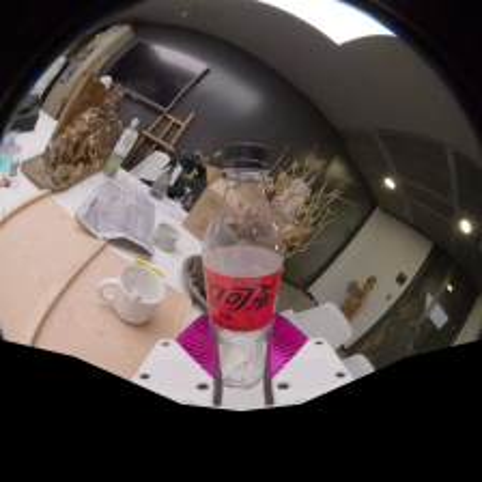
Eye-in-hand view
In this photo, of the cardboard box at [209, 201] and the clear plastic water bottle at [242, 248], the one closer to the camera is the clear plastic water bottle.
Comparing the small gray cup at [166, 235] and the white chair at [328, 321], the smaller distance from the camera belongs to the small gray cup.
